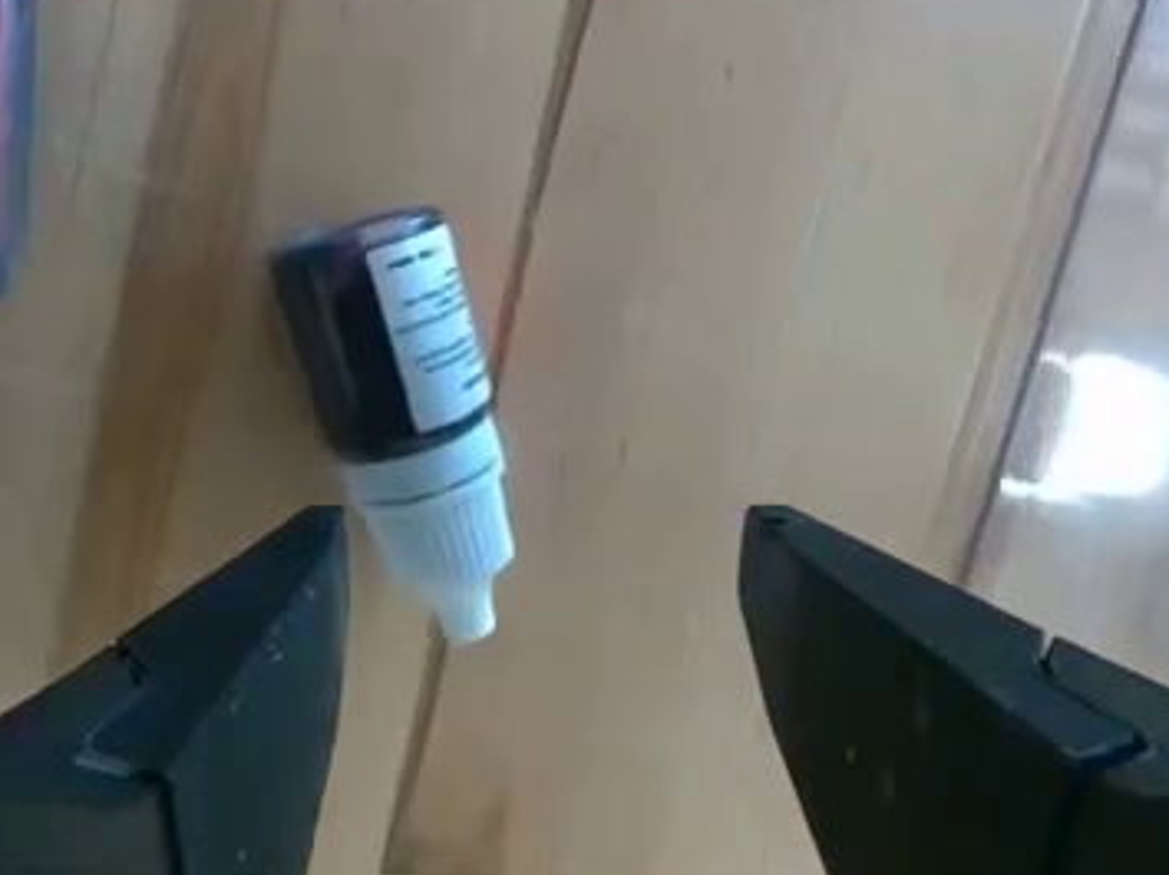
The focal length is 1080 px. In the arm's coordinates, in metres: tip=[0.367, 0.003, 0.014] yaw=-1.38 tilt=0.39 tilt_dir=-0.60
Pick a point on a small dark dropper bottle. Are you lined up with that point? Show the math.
Small dark dropper bottle: pixel (394, 411)
Going straight down, the gripper lands at: (526, 537)
Gap right in the picture ≈ -0.016 m
Gap up in the picture ≈ 0.015 m
Picture right, in the arm's axes = (cos(yaw), sin(yaw)) = (cos(-1.38), sin(-1.38)) = (0.190, -0.982)
Picture up, in the arm's axes = (-sin(yaw), cos(yaw)) = (0.982, 0.190)
Move = gap right · picture right + gap up · picture up = -0.016 · (0.190, -0.982) + 0.015 · (0.982, 0.190) = (0.012, 0.019) m
Goal = tip + move = (0.367, 0.003) + (0.012, 0.019) = (0.379, 0.022) m
Distance to move = √(0.012² + 0.019²) = 0.022 m
Lined up (within 0.02 m)? 0.022 ≥ 0.02, so no
